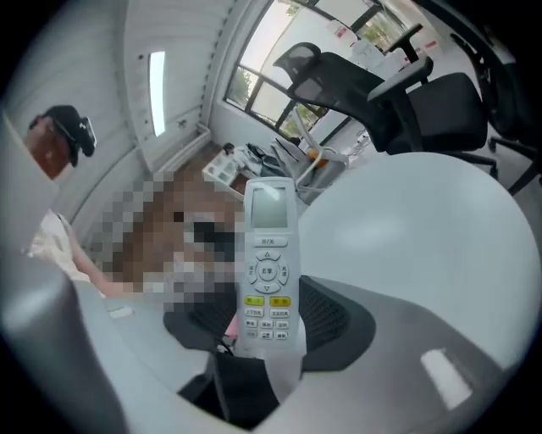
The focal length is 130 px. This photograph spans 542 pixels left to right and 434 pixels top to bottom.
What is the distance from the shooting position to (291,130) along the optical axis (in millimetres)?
2771

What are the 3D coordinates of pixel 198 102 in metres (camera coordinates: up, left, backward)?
(2.591, 1.654, -2.177)

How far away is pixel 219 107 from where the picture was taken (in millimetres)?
2440

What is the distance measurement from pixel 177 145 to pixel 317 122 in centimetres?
324.5

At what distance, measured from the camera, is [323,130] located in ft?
7.601

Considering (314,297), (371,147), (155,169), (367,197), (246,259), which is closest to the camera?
(314,297)

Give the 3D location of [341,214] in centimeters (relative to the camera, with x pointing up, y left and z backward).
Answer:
(-0.1, -14.9, -24.4)

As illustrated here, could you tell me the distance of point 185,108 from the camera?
1.959 m

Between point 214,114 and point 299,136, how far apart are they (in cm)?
222.4

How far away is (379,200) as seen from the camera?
6.83 inches

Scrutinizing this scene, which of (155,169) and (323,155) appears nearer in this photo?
(323,155)

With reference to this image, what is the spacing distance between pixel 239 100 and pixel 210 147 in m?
1.432

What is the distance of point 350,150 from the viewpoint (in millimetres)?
1531

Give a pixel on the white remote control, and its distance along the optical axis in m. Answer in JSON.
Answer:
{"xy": [269, 280], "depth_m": 0.101}

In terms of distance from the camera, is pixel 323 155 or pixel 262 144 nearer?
pixel 323 155

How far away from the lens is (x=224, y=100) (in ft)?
8.048

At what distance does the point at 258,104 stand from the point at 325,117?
1.562 meters

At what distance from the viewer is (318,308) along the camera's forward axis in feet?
0.242
